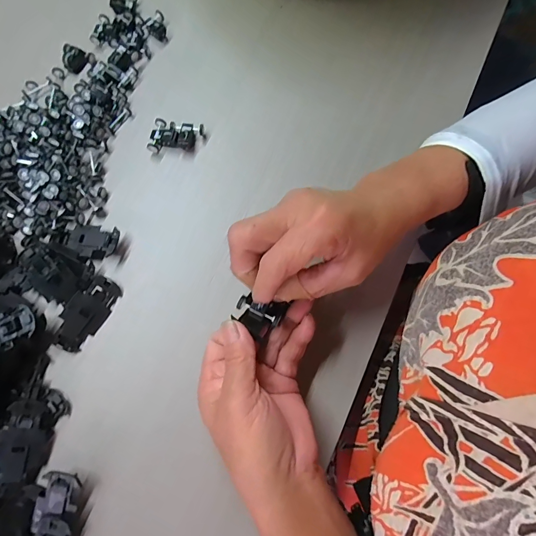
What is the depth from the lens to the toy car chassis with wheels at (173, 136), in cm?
34.5
